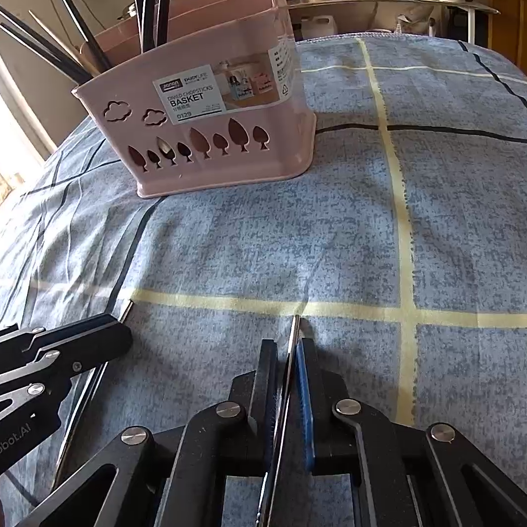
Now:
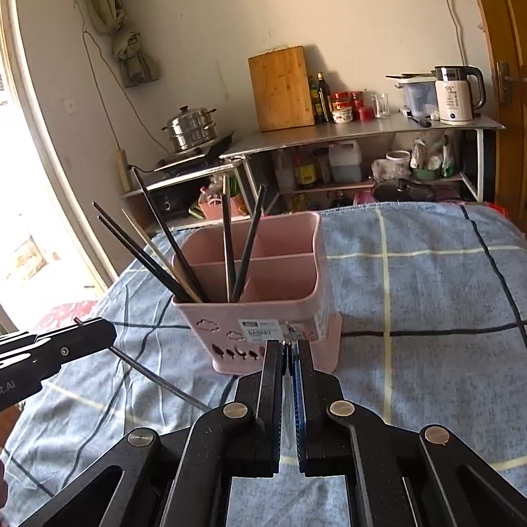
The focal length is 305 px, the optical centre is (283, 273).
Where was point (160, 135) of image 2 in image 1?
[117, 29]
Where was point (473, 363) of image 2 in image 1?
[515, 167]
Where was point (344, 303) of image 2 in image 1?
[319, 101]
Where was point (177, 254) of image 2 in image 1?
[87, 40]
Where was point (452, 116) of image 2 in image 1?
out of view
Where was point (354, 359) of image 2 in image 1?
[337, 152]
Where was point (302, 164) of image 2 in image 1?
hidden
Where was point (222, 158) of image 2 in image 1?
hidden
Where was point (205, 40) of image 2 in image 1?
out of view
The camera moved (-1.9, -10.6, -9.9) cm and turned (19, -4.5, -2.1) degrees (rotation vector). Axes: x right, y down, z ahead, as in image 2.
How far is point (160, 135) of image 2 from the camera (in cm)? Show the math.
In image 1: (117, 29)
Lens distortion: too large to triangulate
Estimated depth ≈ 167.3 cm
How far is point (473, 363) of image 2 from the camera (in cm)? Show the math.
In image 1: (515, 167)
Lens distortion: too large to triangulate
Estimated depth ≈ 25.6 cm
